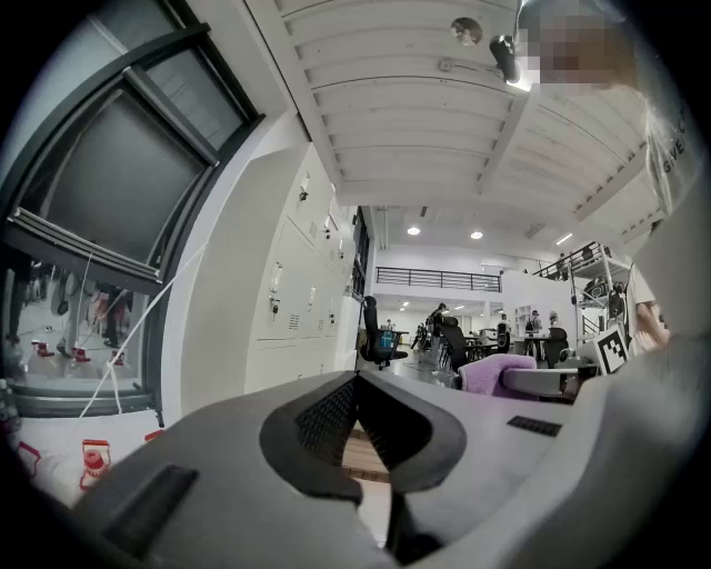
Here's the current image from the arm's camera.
<question>For this image, determine the depth of pixel [432, 175].</question>
<answer>Roughly 1.81m from the viewpoint.</answer>
<question>Which object, pixel [267, 328] or pixel [423, 136], has more distance to the camera?</question>
<answer>It's pixel [423, 136].</answer>
<question>Please determine how far apart pixel [460, 247] and pixel [267, 328] are.</question>
<answer>It's about 6.91m.</answer>
<question>Pixel [481, 278] vs pixel [400, 180], which is nearer the lens?</question>
<answer>I'd say pixel [400, 180].</answer>
<question>Pixel [326, 396] — depth?</question>
<answer>0.08m from the camera.</answer>
<question>Estimate the camera's range to pixel [460, 247].</question>
<answer>Estimated at 5.72m.</answer>
